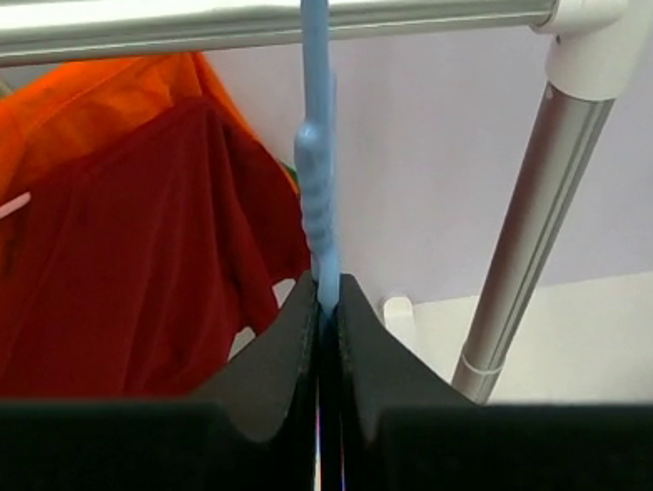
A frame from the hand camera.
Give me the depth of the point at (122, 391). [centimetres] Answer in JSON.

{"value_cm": 37.6}

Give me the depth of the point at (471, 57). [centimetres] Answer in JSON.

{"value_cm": 43.4}

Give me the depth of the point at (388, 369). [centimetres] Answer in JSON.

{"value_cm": 9.1}

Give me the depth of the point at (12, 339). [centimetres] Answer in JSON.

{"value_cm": 29.5}

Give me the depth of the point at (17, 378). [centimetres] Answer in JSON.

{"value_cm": 30.3}

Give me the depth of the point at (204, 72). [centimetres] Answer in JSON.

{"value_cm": 39.5}

